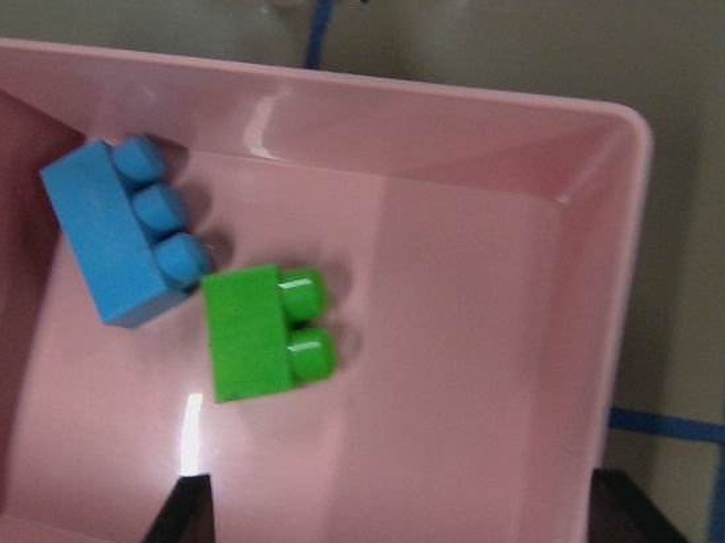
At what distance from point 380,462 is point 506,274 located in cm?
11.7

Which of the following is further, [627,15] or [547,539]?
[627,15]

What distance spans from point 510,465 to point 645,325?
0.097 metres

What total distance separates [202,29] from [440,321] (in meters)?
0.223

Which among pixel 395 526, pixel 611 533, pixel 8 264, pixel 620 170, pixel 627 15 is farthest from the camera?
pixel 8 264

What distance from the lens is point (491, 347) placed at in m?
0.317

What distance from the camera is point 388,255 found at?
0.331 metres

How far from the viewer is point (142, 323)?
339 mm

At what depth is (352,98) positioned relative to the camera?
9.88 inches

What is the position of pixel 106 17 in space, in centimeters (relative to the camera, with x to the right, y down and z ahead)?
(-15.8, -15.7, 37.7)

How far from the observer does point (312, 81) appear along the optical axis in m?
0.241

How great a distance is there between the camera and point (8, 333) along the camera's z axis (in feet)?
1.161

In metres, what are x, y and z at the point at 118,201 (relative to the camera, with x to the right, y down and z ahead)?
(-0.128, -0.037, 0.321)

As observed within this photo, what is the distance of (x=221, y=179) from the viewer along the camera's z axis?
1.145 ft

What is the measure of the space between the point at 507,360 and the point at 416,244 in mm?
76

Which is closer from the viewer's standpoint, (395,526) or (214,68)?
(214,68)

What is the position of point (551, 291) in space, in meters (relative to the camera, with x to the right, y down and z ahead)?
(0.097, 0.010, 0.318)

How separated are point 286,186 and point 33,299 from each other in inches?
6.36

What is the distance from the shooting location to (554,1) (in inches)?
13.42

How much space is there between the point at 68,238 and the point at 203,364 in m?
0.097

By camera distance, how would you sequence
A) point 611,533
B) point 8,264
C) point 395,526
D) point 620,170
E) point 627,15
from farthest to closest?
point 8,264 → point 627,15 → point 395,526 → point 620,170 → point 611,533

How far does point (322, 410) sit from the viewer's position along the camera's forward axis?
1.065 ft
